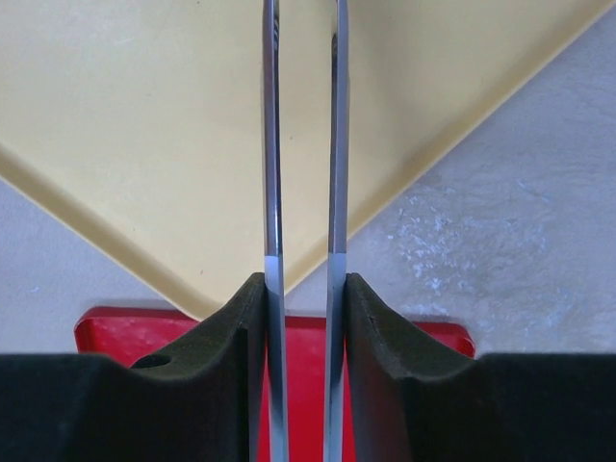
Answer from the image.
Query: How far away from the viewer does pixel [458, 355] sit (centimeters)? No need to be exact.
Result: 8 cm
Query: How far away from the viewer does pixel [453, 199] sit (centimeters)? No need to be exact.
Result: 23 cm
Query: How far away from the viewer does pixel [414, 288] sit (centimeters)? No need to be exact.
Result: 25 cm
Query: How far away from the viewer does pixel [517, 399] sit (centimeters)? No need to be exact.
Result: 3 cm
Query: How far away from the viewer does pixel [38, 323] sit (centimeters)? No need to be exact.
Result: 26 cm
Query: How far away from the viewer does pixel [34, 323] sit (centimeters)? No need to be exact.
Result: 26 cm
